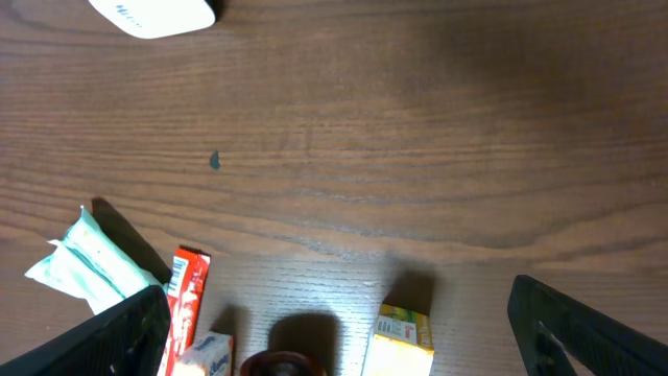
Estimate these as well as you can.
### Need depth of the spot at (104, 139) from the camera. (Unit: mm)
Approximately 322 millimetres

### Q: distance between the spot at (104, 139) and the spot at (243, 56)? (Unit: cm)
Approximately 15.9 centimetres

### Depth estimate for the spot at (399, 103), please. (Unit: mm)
Approximately 262 millimetres

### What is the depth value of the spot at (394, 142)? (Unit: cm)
Approximately 26.3 centimetres

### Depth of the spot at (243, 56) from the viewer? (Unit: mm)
Approximately 290 millimetres

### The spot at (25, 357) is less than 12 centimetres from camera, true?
Yes

